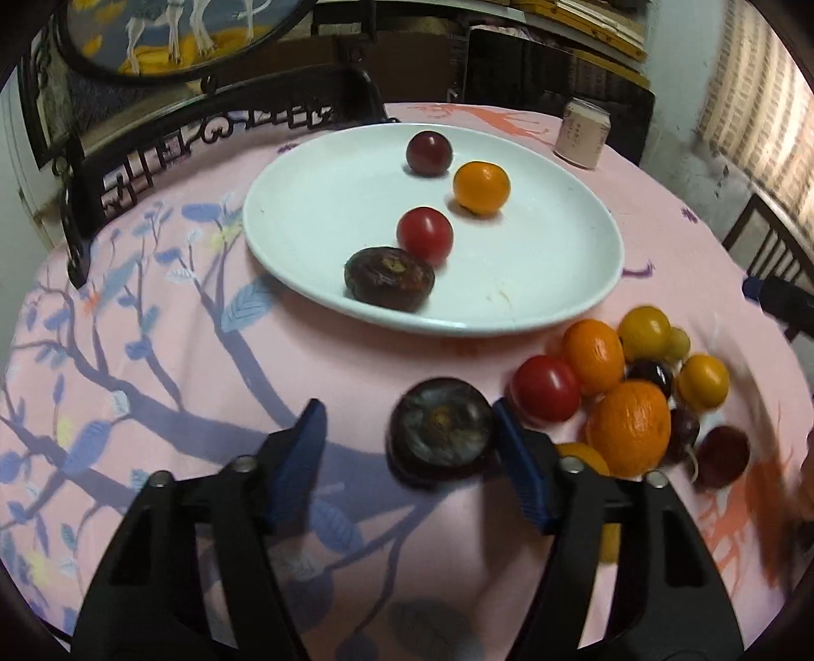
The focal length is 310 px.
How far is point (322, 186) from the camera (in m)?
0.223
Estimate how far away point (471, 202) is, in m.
0.199
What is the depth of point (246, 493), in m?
0.062
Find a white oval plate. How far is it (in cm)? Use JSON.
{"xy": [550, 265], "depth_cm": 18.6}
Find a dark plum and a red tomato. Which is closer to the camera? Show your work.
Dark plum: pixel (429, 153), depth ≈ 22.9 cm
Red tomato: pixel (425, 237), depth ≈ 15.6 cm
Compare the depths: 15.6 < 22.9
Closer to the camera: red tomato
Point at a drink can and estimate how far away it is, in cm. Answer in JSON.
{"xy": [583, 133], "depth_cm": 29.9}
